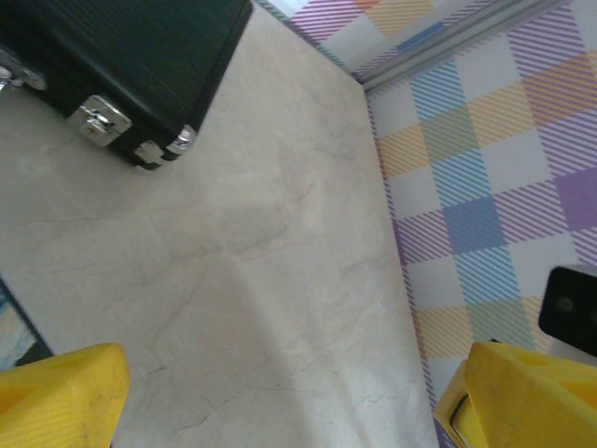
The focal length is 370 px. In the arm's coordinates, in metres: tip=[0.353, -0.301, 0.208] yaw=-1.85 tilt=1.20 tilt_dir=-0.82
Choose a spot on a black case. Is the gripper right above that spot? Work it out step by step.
Black case: pixel (152, 58)
Going straight down, the gripper lands at: (19, 390)
Gap right in the image: about -0.006 m, ignoring height (the point only appears right of the landing spot because of the viewpoint)
Gap up in the image: about 0.194 m
Image right, in the arm's axes = (cos(yaw), sin(yaw)) = (cos(-1.85), sin(-1.85)) = (-0.276, -0.961)
Image up, in the arm's axes = (-sin(yaw), cos(yaw)) = (0.961, -0.276)
Move = gap right * image right + gap up * image up = -0.006 * (-0.276, -0.961) + 0.194 * (0.961, -0.276) = (0.188, -0.048) m
Goal = tip + move = (0.353, -0.301) + (0.188, -0.048) = (0.541, -0.349) m
Length of the move = sqrt(0.188^2 + (-0.048)^2) = 0.194 m
Lined up (within 0.02 m)? 0.194 >= 0.02, so no
